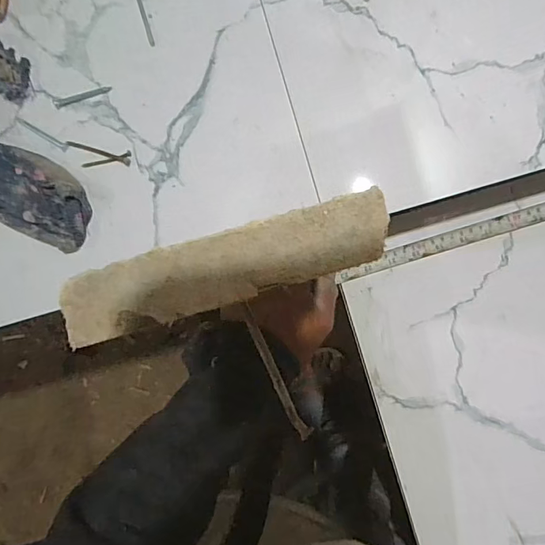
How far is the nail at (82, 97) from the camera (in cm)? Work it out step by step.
Edges: (54, 104), (111, 90)
Physical span ~ 4.9 cm
Span in the image = sqrt((111 - 54)**2 + (104 - 90)**2) = 59 px
Focal length ~ 450 px
Depth = focal length * physical span / span in the image = 450 * 4.9 / 59 = 37.4 cm
